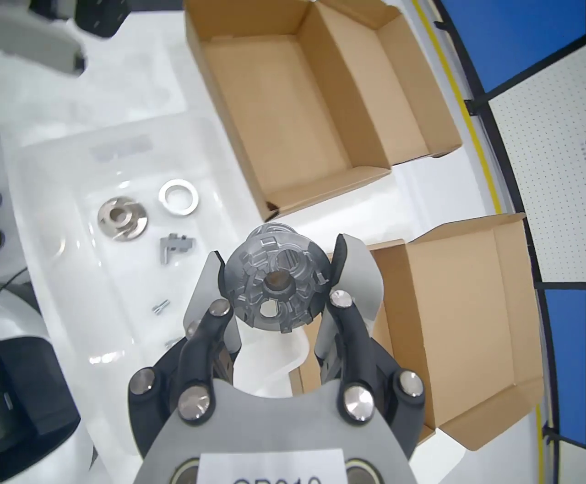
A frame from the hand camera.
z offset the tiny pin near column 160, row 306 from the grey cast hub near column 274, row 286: 166 mm.
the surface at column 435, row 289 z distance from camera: 338 mm.
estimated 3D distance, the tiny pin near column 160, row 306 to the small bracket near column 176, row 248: 76 mm.
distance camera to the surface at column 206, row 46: 338 mm.
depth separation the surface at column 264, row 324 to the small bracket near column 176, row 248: 176 mm.
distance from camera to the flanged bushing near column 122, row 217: 267 mm.
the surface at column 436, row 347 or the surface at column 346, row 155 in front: The surface at column 436, row 347.
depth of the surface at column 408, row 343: 351 mm.
